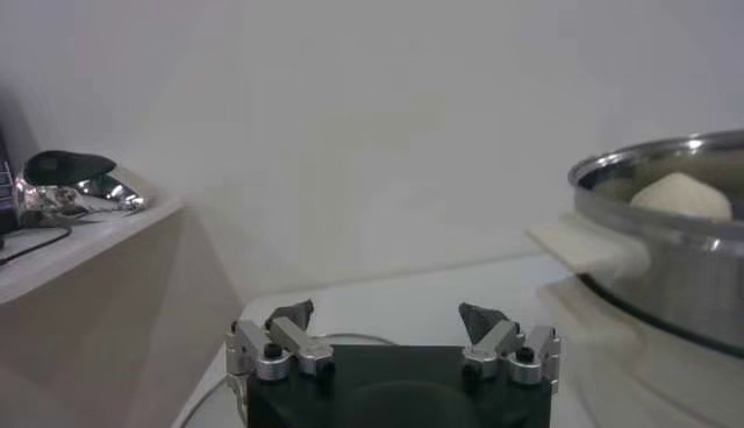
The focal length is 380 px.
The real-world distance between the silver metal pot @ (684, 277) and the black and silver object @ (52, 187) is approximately 731 millimetres.
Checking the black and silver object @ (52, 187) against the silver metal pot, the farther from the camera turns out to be the black and silver object.
